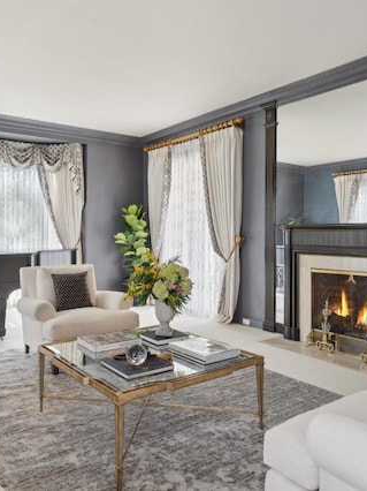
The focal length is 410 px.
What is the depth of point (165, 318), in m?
3.006
